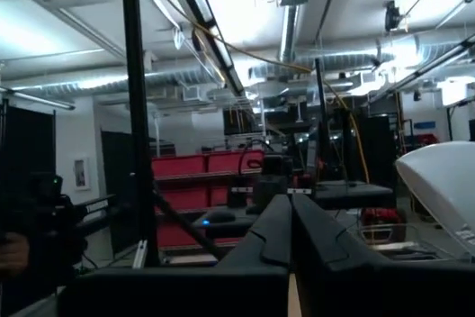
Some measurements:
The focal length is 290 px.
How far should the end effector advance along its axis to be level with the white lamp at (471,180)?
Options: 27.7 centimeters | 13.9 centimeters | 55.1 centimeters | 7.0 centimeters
13.9 centimeters
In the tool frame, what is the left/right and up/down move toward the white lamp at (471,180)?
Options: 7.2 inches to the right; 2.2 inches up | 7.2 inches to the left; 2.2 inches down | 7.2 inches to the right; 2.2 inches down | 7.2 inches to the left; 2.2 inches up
7.2 inches to the right; 2.2 inches down
